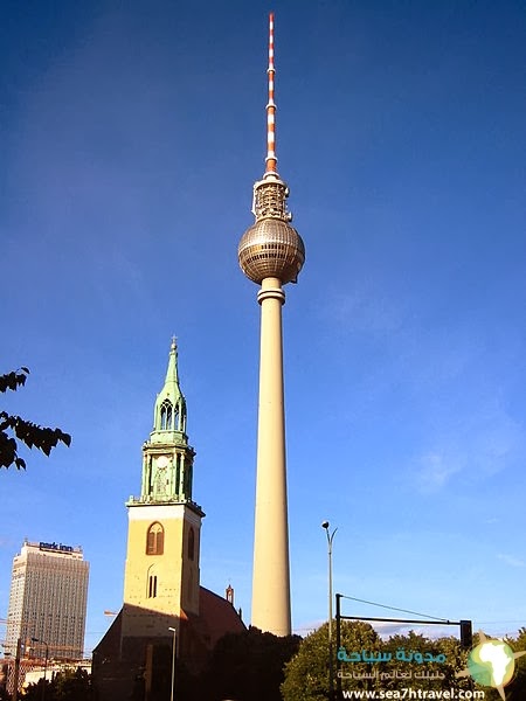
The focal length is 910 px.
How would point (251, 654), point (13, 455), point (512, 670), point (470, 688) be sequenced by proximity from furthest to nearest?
1. point (251, 654)
2. point (470, 688)
3. point (512, 670)
4. point (13, 455)

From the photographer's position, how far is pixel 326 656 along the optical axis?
5947cm

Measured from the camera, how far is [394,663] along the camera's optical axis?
57719 millimetres

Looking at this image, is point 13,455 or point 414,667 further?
point 414,667

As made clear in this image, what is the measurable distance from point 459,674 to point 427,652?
25.0 m

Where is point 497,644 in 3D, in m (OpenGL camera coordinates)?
(8.67, -10.88, -33.53)

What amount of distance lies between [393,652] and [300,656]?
6.55 m

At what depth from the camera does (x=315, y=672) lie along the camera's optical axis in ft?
196

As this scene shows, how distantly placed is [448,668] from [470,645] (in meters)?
22.3

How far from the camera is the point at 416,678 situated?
55406 millimetres

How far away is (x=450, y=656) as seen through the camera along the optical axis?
2283 inches

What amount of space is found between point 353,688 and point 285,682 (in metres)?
7.37

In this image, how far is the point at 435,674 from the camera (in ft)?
183

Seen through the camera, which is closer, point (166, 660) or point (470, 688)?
point (470, 688)

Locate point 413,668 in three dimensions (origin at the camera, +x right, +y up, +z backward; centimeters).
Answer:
(940, -1993, -5669)

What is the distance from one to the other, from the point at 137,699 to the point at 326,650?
27357 millimetres

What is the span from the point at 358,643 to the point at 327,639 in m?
2.09

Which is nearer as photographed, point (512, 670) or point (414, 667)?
point (512, 670)

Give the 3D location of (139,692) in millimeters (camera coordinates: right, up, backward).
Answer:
(-10805, -29956, -79375)

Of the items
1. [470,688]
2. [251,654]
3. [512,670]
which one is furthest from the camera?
[251,654]

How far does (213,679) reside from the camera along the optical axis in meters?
78.4

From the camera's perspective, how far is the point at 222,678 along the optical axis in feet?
254

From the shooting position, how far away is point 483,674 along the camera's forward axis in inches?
1346
